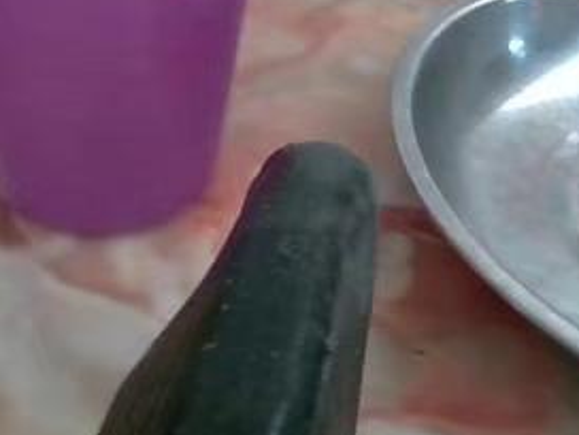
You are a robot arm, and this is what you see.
Where along the depth axis is the point at (139, 214), counting from the camera? Use millimetres. No need to be exact. Digits only.

226

At what distance from the camera does the point at (497, 346) appear? Use millimetres. No need to be exact. Digits only.

204

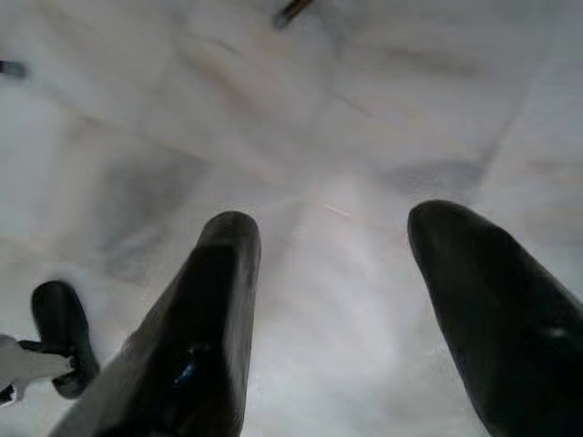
Where along the depth axis is the point at (295, 230), counting from the camera? Use millimetres. No need to be exact. Digits only.

644

At what distance from the camera does the point at (60, 395) appear? Use millimetres. No need to be exact. Digits only.

607

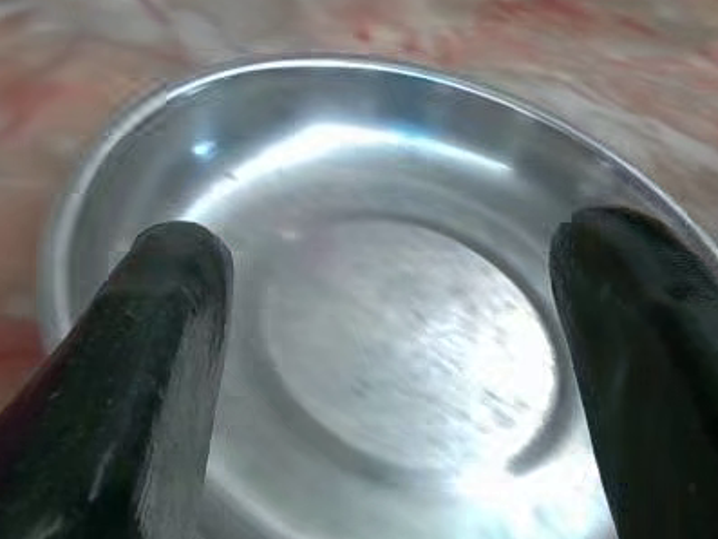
Where along the depth axis is the point at (58, 13), counting from the camera? Use millimetres. No need to be exact. Digits only.

289

At what distance from the camera does the point at (407, 422) appear? Use millimetres. No need to be exact. Digits only.

195

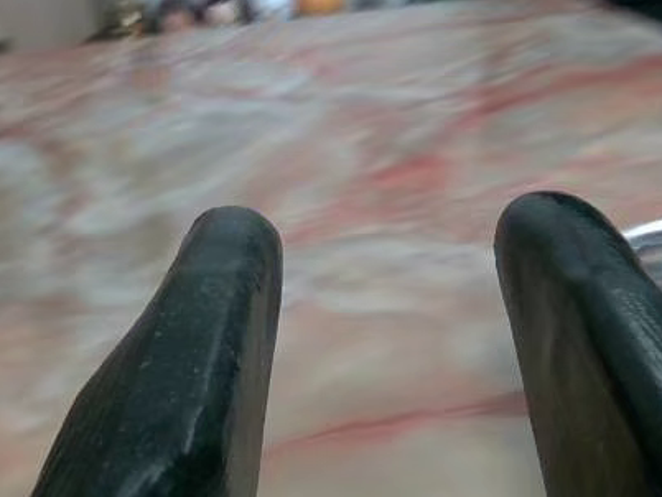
Where along the depth axis is the point at (522, 214), counting from the camera? Use millimetres. No need to be exact. Digits only.

102

At what distance from the camera does the point at (89, 107) appear? Use millimetres. No need to be exact. Digits only.

646

